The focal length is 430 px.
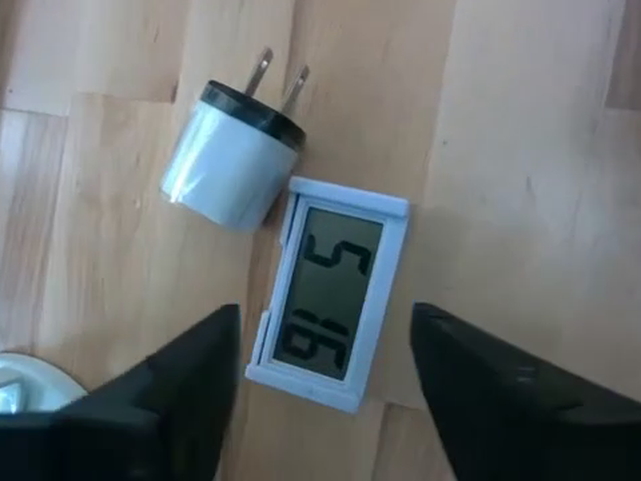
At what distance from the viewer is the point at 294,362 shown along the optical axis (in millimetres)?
132

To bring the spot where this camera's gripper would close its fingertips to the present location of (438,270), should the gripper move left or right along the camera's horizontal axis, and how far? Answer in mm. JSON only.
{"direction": "right", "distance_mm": 33}

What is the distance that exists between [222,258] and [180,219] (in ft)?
0.067

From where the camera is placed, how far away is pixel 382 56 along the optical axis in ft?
0.441

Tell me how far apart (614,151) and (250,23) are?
115 mm

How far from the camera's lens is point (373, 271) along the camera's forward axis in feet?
0.421

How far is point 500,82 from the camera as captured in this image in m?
0.128

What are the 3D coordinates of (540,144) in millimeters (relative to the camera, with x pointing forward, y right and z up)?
(127, 62, 27)

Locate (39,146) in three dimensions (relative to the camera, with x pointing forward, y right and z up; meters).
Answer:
(0.157, -0.107, 0.036)

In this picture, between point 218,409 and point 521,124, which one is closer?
point 218,409

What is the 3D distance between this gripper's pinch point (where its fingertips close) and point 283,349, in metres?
0.030

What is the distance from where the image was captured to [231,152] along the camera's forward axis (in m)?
0.113

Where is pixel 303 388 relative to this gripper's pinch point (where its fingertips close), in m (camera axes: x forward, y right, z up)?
(0.017, -0.007, -0.024)

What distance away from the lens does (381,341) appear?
0.135 m

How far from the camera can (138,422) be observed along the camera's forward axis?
0.159 feet

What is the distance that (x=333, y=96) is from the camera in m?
0.137

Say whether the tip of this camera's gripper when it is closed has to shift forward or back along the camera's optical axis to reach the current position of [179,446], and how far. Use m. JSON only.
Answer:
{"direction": "back", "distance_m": 0.049}

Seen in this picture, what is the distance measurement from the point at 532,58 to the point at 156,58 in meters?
0.120

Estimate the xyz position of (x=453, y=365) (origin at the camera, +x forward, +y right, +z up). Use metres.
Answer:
(0.085, 0.026, -0.024)

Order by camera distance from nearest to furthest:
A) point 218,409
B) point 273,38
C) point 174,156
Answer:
1. point 218,409
2. point 174,156
3. point 273,38

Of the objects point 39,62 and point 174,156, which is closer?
point 174,156

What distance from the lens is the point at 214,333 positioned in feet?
0.272

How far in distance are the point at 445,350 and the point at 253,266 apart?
7.3cm

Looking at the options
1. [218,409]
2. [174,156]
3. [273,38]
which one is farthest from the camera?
[273,38]

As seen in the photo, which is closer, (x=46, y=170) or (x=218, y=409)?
(x=218, y=409)

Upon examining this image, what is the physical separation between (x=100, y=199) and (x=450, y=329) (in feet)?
0.420

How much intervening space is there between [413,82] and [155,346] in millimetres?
122
